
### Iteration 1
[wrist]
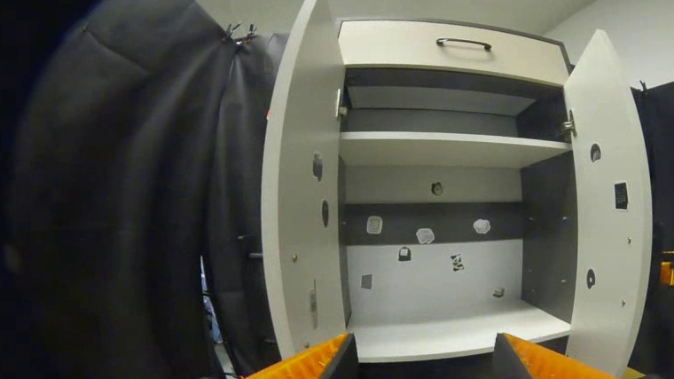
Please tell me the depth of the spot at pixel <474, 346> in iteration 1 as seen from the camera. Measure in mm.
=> About 399 millimetres.
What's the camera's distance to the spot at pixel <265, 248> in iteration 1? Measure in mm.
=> About 206 millimetres.

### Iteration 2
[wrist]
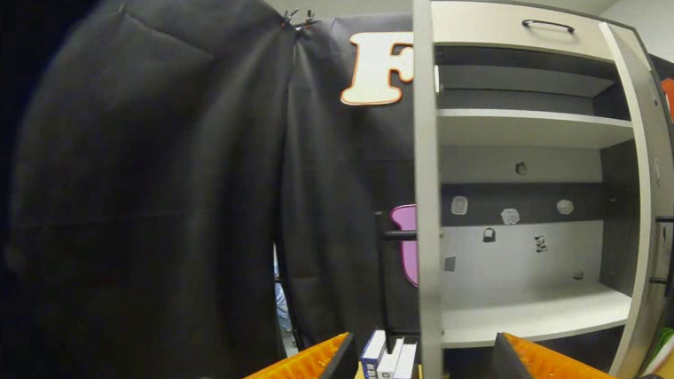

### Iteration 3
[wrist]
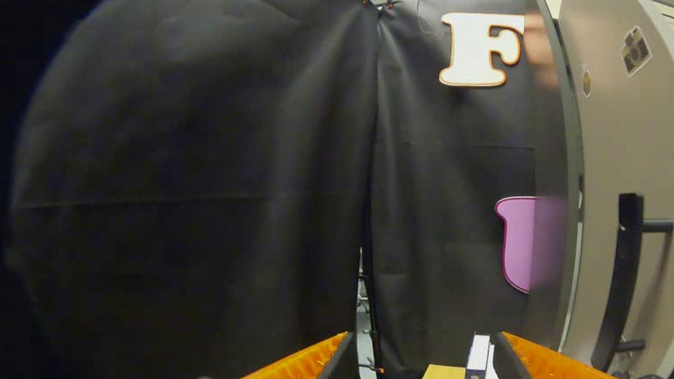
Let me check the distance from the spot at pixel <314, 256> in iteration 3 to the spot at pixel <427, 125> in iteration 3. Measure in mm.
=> About 448 millimetres.
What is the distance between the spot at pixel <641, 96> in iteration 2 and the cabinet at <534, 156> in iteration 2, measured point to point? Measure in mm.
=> About 356 millimetres.
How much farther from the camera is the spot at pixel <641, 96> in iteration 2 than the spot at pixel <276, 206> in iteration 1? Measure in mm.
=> 47 millimetres.
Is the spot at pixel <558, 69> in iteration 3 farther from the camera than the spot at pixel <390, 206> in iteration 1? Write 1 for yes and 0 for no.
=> 0
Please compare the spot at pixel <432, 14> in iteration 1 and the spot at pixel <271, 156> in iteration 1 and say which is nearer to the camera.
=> The spot at pixel <271, 156> in iteration 1.
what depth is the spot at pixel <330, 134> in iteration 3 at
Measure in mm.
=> About 558 millimetres.
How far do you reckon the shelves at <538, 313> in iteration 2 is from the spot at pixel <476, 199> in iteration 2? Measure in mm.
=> About 347 millimetres.
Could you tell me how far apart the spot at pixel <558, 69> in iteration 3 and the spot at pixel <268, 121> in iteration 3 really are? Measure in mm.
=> About 432 millimetres.
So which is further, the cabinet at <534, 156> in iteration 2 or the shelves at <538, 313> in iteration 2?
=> The cabinet.
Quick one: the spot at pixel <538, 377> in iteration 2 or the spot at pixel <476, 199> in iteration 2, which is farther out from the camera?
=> The spot at pixel <476, 199> in iteration 2.
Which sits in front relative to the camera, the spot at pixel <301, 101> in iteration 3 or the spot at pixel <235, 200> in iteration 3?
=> The spot at pixel <235, 200> in iteration 3.
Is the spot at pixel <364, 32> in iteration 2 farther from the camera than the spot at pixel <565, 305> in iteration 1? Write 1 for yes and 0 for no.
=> 1
